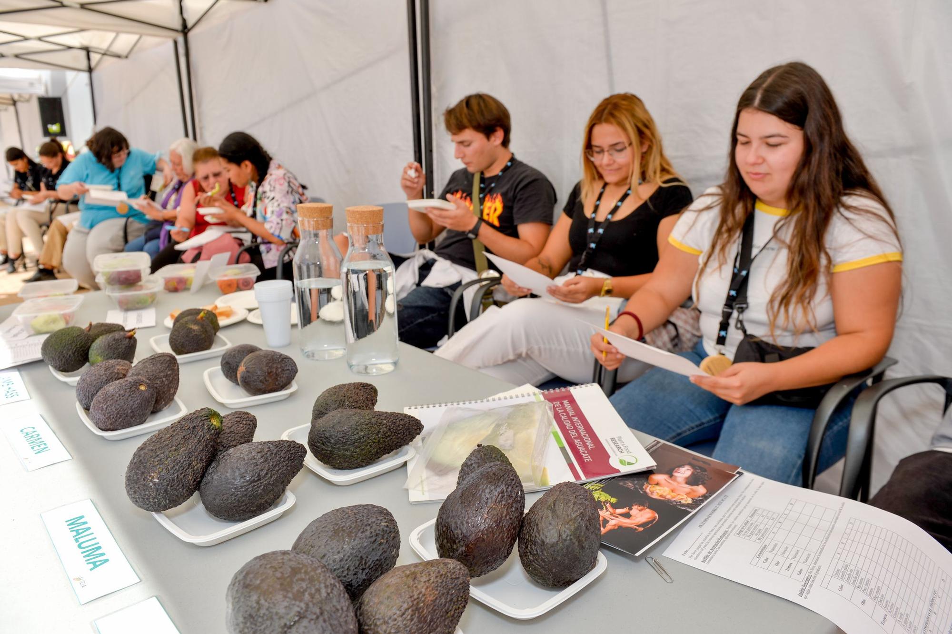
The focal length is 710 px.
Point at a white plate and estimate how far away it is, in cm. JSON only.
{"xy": [507, 582], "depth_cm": 65.9}
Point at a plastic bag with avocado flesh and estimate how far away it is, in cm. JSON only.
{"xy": [483, 429], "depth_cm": 85.9}
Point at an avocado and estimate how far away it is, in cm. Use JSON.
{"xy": [481, 519], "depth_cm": 62.8}
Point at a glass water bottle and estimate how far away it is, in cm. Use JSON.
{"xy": [368, 295], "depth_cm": 111.8}
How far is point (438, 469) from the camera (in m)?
0.821
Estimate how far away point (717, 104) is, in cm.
183.5
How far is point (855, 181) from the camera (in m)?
1.358
